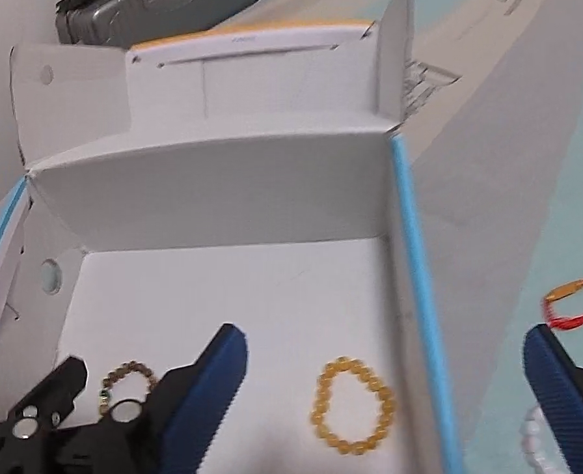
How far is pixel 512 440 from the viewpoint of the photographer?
22.7 centimetres

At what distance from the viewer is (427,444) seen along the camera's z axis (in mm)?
182

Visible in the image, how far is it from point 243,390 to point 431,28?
0.655 metres

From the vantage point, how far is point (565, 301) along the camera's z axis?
0.907ft

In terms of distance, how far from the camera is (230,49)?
1.539 ft

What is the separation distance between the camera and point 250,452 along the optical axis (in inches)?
10.30

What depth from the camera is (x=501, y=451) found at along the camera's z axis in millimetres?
225

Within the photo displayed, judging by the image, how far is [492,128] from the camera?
1.409ft

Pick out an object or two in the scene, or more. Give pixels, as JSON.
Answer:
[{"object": "red cord bracelet", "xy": [578, 303]}, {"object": "yellow beaded bracelet", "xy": [353, 404]}, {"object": "white beaded bracelet", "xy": [535, 443]}]

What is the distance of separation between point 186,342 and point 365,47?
385 mm

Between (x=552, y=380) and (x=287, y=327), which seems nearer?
(x=552, y=380)

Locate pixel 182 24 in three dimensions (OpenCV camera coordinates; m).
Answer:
(-0.265, -0.455, 0.777)

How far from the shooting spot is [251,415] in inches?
10.98

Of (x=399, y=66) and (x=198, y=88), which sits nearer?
(x=399, y=66)

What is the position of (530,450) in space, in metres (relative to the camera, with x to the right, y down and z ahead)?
(0.158, 0.156, 0.216)

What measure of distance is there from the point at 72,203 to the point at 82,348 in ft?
0.435

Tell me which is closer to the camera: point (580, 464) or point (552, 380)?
point (580, 464)

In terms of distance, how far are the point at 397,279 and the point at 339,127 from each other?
0.412ft
